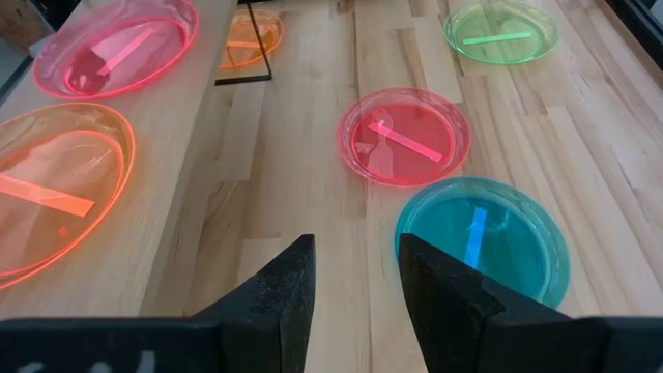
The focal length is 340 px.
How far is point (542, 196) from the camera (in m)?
0.36
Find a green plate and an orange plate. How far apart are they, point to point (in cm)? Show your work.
Green plate: pixel (502, 32), depth ≈ 51.1 cm
Orange plate: pixel (67, 144), depth ≈ 26.3 cm
Offset across the image ≈ 51.8 cm
Depth offset = 51.1 − 26.3 = 24.8 cm
Total distance = √(offset across the image² + depth offset²) = √(51.8² + 24.8²) = 57.4 cm
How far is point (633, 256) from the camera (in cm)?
31.5
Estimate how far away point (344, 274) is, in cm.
33.7
